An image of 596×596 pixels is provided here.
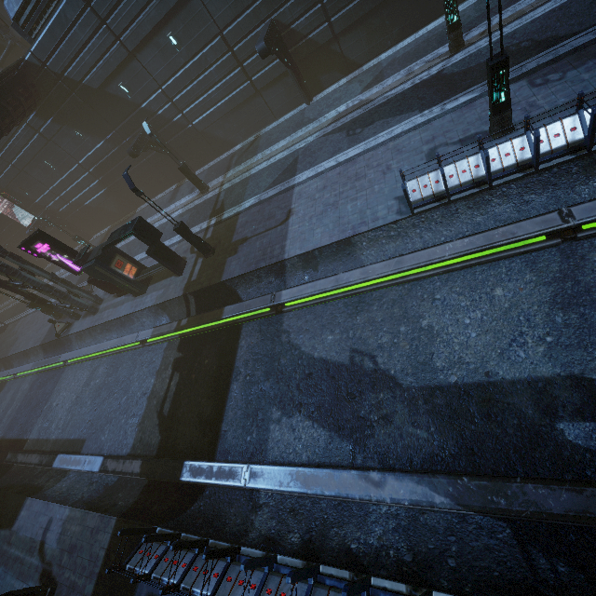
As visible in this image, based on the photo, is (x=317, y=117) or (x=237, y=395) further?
(x=317, y=117)

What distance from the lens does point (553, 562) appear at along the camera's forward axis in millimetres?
5582

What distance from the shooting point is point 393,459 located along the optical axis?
8.09 m

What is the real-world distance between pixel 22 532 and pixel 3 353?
2495 centimetres

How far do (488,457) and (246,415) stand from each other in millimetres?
7895

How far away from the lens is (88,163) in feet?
88.6

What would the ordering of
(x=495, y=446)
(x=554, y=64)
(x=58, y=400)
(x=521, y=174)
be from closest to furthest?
(x=495, y=446), (x=521, y=174), (x=554, y=64), (x=58, y=400)

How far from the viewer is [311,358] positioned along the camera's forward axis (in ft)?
36.7

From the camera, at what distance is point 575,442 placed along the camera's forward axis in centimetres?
643

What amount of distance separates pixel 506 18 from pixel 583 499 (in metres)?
18.9

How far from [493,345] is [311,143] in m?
14.8

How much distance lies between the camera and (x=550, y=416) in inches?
270

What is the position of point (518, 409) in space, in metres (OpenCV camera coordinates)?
(5.34, 2.70, 7.23)

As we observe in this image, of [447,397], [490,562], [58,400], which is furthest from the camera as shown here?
[58,400]

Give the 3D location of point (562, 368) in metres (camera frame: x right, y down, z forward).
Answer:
(6.36, 1.69, 7.18)

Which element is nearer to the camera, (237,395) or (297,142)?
(237,395)

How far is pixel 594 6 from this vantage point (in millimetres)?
11086

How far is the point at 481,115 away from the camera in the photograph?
11.4 m

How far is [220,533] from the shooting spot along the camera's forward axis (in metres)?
8.80

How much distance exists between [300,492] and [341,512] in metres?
1.19

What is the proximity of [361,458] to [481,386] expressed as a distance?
3.85m

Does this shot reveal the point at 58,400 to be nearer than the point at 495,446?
No

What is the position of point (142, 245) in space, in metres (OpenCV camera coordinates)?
(-12.70, -4.31, 24.41)
